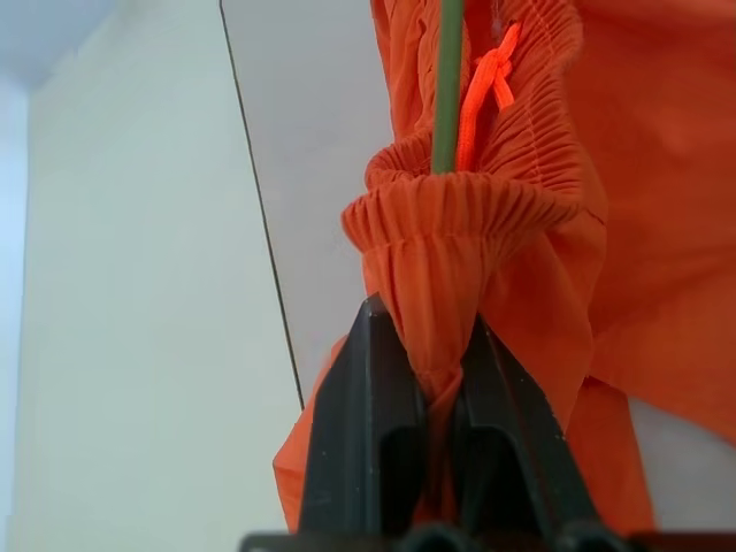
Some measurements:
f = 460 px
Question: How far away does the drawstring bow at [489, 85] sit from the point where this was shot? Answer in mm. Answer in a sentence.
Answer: From the lens, the drawstring bow at [489, 85] is about 105 mm away.

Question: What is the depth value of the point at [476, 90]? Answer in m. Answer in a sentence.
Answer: The z-distance from the camera to the point at [476, 90] is 0.104 m.

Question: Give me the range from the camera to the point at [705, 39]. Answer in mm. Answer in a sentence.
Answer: The point at [705, 39] lies at roughly 198 mm from the camera.

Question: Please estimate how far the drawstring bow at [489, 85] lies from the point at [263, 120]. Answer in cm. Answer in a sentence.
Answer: The distance from the drawstring bow at [489, 85] to the point at [263, 120] is 30.8 cm.

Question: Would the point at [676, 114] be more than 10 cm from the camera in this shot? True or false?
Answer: True.

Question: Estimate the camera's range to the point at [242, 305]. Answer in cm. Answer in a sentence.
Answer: The point at [242, 305] lies at roughly 34.2 cm from the camera.

